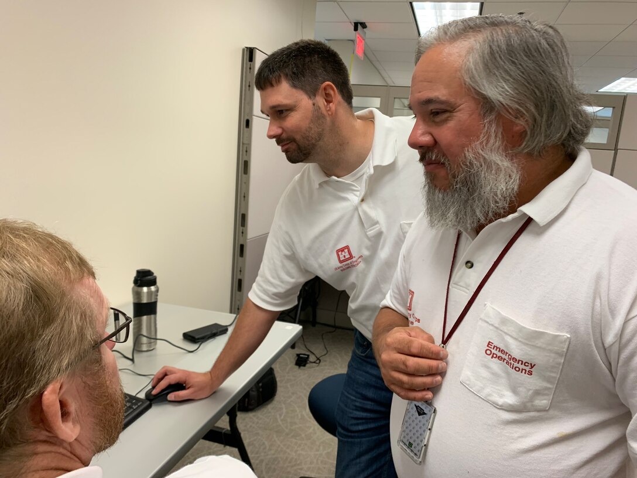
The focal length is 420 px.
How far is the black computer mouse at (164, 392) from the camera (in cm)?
117.5
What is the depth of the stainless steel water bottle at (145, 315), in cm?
149.4
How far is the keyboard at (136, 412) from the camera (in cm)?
111.0
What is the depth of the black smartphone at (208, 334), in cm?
162.2
